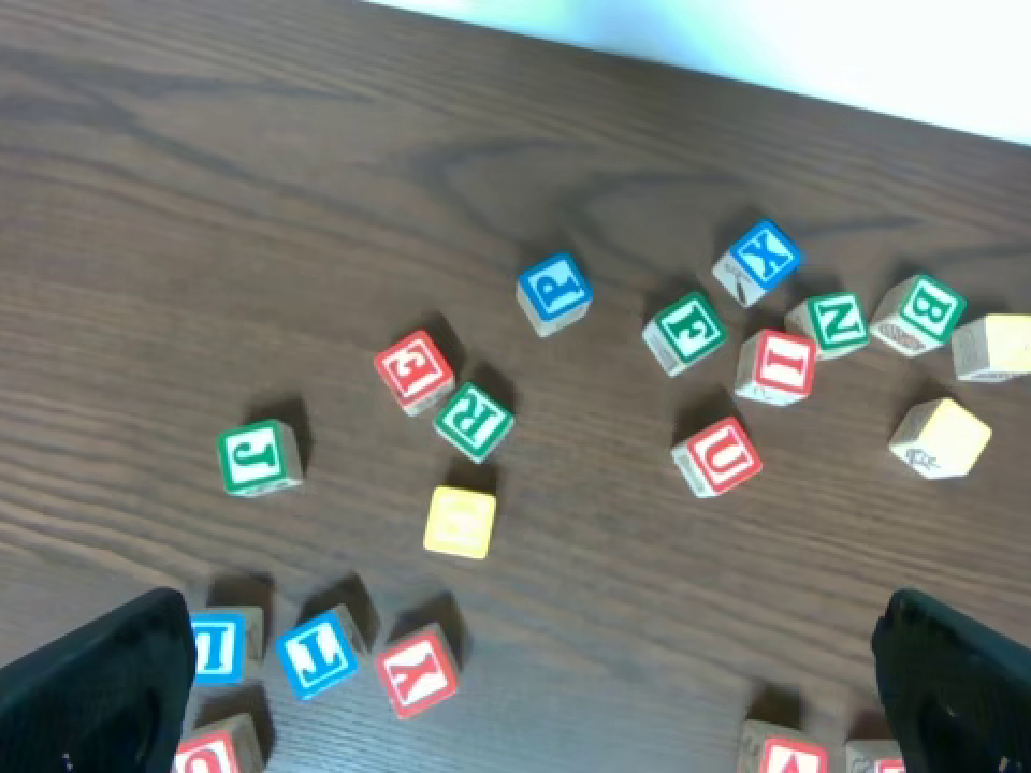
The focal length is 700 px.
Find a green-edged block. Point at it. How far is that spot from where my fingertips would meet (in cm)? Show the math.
Where the fingertips would meet: pixel (522, 633), depth ≈ 9.5 cm
Green-edged block: pixel (473, 421), depth ≈ 34.3 cm
Ahead = object depth − fingertip depth = 34.3 − 9.5 = 24.8 cm
Right of the fingertips ≈ -2.7 cm
Down from the fingertips ≈ -1.6 cm
Distance = √(ahead² + right² + down²) = √(24.8² + (-2.7)² + (-1.6)²) = 25.0 cm
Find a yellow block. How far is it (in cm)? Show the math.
Position in the image: (460, 524)
Opposite edges: (454, 555), (466, 489)
Size in the image = √((466 − 454)² + (555 − 489)²) = 67 px
True size ≈ 3.1 cm
Depth = focal length × true size / size in the image = 700 × 3.1 / 67 = 32.4 cm
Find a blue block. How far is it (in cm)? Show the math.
Position in the image: (316, 645)
Opposite edges: (286, 671), (349, 639)
Size in the image = √((349 − 286)² + (671 − 639)²) = 71 px
True size ≈ 3.2 cm
Depth = focal length × true size / size in the image = 700 × 3.2 / 71 = 31.5 cm
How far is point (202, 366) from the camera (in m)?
0.37
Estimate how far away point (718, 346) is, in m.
0.36
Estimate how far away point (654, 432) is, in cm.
37.7
